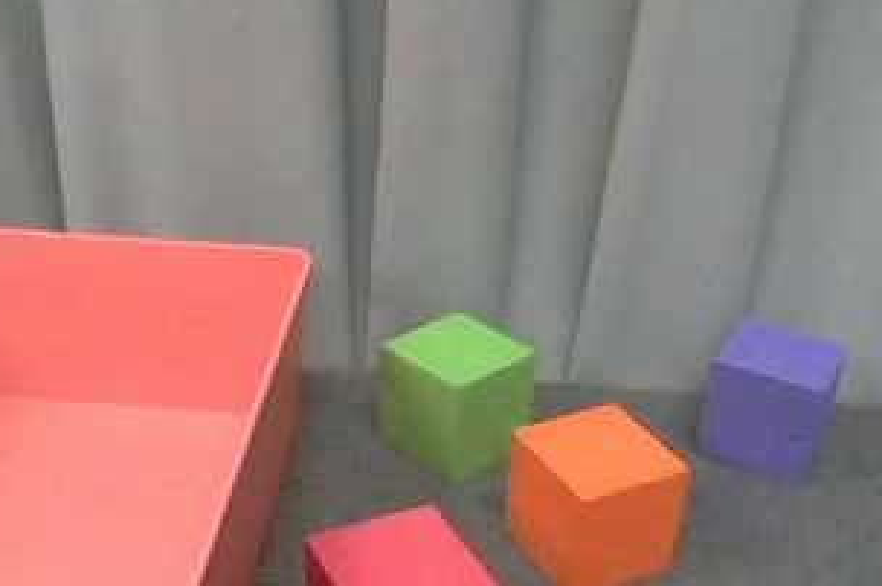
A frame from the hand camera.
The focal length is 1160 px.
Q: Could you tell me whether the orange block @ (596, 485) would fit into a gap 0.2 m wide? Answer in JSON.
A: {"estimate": true}
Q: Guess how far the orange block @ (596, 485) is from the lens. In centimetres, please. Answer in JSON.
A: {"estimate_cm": 52.0}
